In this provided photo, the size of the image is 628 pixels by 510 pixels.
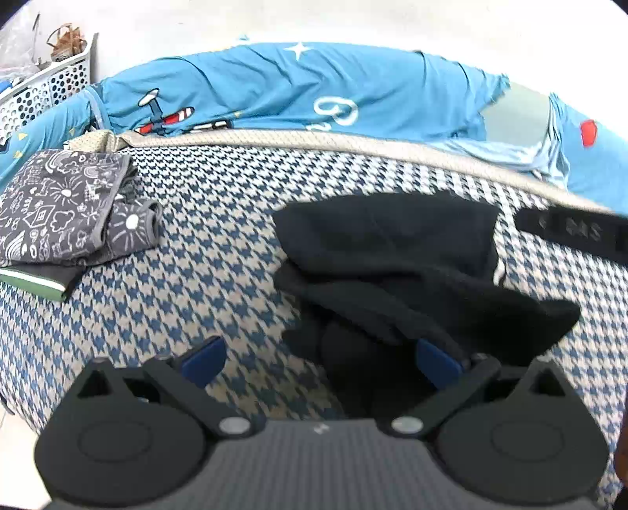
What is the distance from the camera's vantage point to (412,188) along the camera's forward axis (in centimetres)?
36.3

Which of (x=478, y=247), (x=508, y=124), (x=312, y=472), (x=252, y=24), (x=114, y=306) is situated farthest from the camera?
(x=252, y=24)

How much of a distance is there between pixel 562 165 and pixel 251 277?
1.711 feet

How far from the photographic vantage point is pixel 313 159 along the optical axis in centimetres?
41.2

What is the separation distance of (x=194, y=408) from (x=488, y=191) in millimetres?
439

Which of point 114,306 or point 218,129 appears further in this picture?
point 218,129

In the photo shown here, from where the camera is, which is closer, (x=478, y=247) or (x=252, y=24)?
(x=478, y=247)

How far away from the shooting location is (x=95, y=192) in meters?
0.27

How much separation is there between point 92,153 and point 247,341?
38.0cm

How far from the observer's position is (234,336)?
0.23 m

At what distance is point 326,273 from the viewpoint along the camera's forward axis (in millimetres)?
184

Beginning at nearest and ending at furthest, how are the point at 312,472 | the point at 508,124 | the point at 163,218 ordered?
the point at 312,472 < the point at 163,218 < the point at 508,124

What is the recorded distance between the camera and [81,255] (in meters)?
0.23

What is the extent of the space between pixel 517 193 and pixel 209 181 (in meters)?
0.46

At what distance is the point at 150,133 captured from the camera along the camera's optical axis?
488 mm

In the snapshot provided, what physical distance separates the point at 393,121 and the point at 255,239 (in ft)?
0.96

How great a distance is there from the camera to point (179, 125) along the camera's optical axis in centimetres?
47.0

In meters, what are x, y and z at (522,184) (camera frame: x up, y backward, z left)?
(0.140, -0.375, -0.325)

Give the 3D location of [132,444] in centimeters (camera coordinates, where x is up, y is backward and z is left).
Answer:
(-3.8, -4.6, 4.2)

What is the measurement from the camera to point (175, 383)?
7.3 cm

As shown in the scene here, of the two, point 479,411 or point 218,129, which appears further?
point 218,129

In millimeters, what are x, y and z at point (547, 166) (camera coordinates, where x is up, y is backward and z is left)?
(176, -361, -384)

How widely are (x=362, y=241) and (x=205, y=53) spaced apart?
51.5 cm
